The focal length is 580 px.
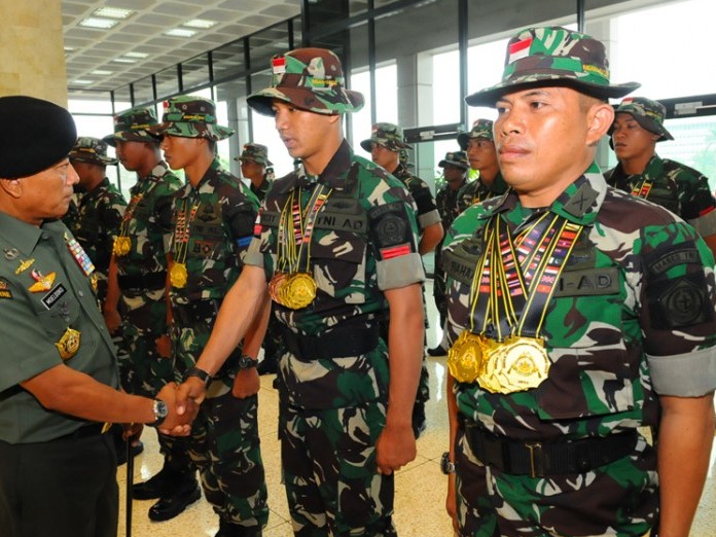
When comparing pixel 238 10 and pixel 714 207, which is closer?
pixel 714 207

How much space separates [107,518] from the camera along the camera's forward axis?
160 cm

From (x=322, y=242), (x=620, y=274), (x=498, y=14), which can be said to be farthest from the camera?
(x=498, y=14)

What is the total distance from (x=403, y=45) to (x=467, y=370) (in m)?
7.87

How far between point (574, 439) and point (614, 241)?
0.39 meters

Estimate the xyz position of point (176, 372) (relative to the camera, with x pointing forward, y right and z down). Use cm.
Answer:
(257, -81, 47)

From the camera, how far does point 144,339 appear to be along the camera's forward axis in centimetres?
308

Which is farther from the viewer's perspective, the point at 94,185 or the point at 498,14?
the point at 498,14

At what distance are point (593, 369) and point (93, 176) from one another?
3.46m

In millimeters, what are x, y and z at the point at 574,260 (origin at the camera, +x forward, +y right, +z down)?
(1129, 420, -15)

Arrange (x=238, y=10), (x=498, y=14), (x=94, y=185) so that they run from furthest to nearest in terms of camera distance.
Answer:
(x=238, y=10)
(x=498, y=14)
(x=94, y=185)

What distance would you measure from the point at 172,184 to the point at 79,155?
3.78 feet

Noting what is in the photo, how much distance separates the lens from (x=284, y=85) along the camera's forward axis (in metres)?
1.81

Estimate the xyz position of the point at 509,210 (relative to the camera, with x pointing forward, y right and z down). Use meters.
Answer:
(1.30, 0.34, -0.13)

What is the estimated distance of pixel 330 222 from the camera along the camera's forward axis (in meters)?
1.75

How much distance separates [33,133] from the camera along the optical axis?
1.37 m

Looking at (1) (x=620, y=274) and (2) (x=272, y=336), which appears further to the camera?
(2) (x=272, y=336)

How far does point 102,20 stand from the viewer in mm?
9527

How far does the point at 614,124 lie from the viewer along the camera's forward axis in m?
3.29

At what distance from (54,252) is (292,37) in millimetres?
9445

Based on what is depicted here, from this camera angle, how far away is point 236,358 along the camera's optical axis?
243cm

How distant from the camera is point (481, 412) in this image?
3.89 ft

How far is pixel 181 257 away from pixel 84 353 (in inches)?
43.4
